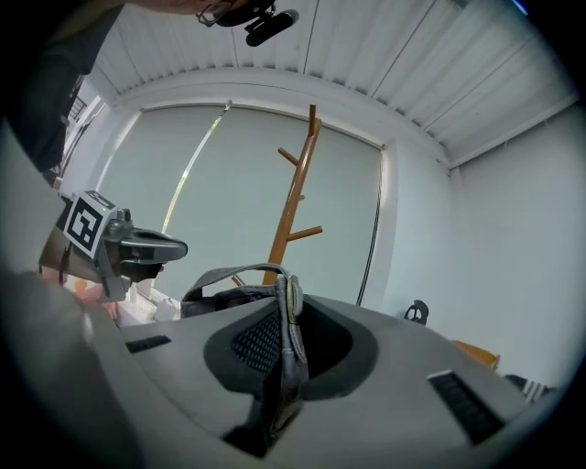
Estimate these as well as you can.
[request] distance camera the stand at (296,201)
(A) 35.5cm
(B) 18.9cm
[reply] (A) 35.5cm
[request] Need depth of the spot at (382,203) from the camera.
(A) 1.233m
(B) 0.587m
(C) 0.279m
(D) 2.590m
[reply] (A) 1.233m
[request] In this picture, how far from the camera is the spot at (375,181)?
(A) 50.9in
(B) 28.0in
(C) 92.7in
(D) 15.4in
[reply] (A) 50.9in
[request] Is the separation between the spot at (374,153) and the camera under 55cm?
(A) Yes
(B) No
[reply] (B) No
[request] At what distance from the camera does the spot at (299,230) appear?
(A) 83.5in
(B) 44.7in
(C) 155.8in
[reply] (B) 44.7in
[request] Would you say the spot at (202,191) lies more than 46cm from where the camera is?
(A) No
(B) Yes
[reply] (B) Yes
